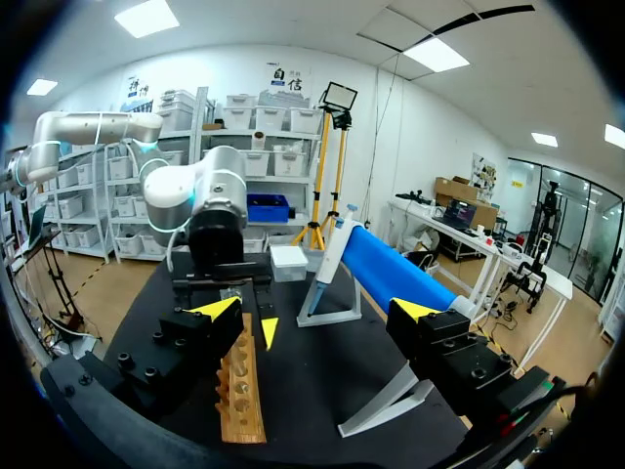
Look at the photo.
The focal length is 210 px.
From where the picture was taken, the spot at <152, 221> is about 30.4 cm away.
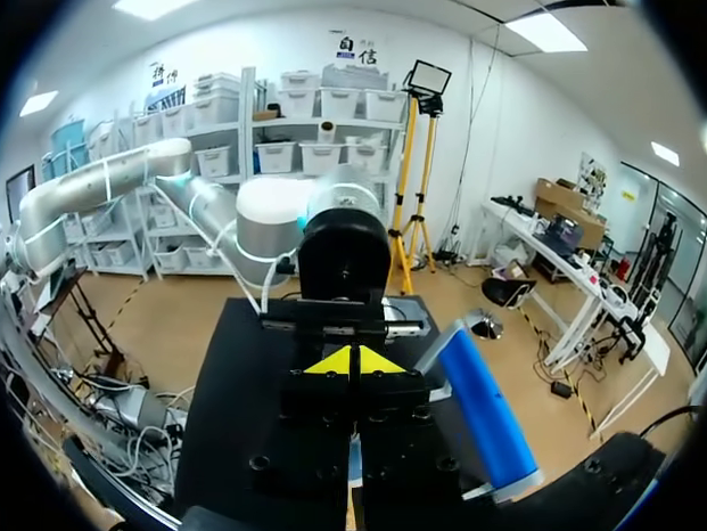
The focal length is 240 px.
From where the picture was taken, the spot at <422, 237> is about 253.0 cm away.
